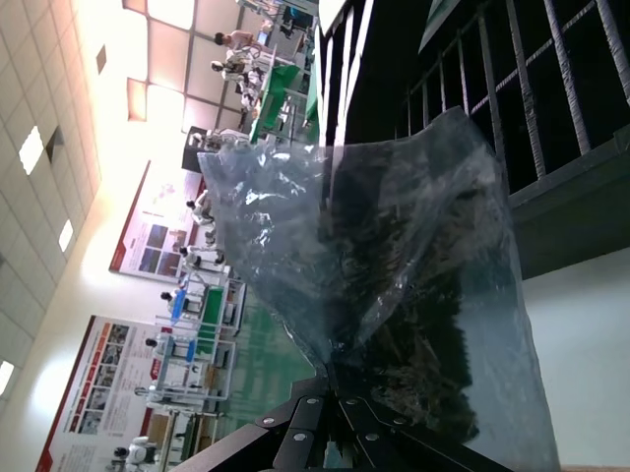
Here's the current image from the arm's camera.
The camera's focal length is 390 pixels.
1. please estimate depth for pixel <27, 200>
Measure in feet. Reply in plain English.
The camera sees pixel <27, 200> at a depth of 17 ft.
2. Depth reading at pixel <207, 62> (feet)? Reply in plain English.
From the lens, pixel <207, 62> is about 24 ft away.
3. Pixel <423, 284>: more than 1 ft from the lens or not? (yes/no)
no
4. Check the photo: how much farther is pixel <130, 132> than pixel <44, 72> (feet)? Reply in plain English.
The offset in depth of pixel <130, 132> relative to pixel <44, 72> is 10 ft.
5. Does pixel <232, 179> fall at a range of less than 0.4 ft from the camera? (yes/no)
no
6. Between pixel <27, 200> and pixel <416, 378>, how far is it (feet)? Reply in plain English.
A straight line from pixel <416, 378> to pixel <27, 200> would be 21 ft long.
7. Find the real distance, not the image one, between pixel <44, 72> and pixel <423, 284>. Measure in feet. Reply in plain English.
From pixel <44, 72> to pixel <423, 284> it is 20 ft.
